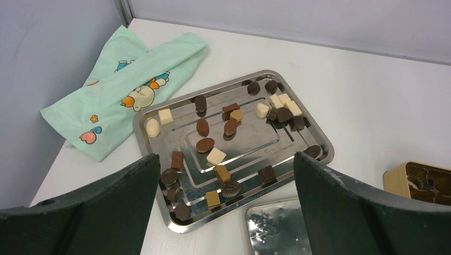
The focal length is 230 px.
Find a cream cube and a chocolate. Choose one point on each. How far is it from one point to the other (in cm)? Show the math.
Cream cube: pixel (292, 106), depth ~ 49.4 cm
Chocolate: pixel (202, 127), depth ~ 45.7 cm
Gap in the image plane ~ 19.3 cm
Depth gap = 49.4 - 45.7 = 3.7 cm
Distance = sqrt(gap in the image plane**2 + depth gap**2) = sqrt(19.3**2 + 3.7**2) = 19.7 cm
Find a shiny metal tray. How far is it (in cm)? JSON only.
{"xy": [265, 143], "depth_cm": 46.3}
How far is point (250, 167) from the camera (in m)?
0.435
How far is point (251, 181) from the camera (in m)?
0.422
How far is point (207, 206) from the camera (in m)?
0.393
